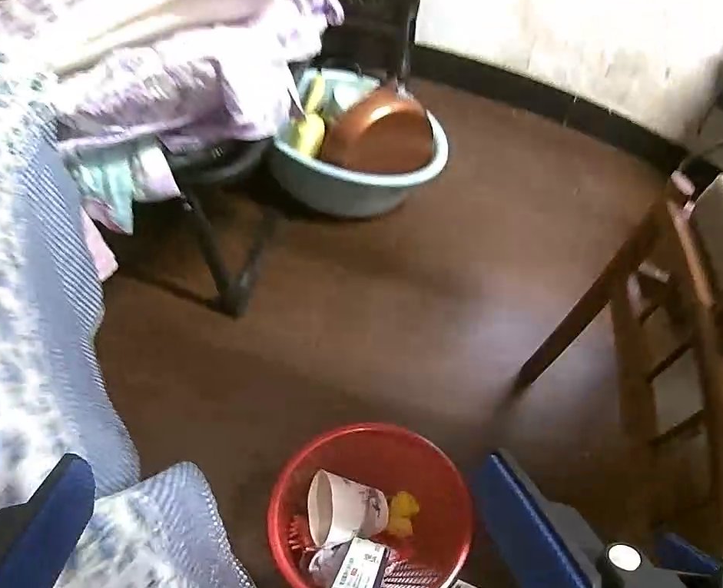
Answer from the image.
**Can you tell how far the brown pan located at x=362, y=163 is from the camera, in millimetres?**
That's 834 mm.

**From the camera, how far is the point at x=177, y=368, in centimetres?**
Roughly 68 cm.

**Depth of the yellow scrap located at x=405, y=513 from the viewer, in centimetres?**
52 cm, roughly.

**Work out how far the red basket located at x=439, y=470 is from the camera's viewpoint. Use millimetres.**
486 mm from the camera.

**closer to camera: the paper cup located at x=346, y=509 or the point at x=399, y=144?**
The paper cup located at x=346, y=509 is closer.

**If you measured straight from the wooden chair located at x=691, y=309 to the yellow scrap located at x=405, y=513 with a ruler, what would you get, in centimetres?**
The distance is about 39 cm.

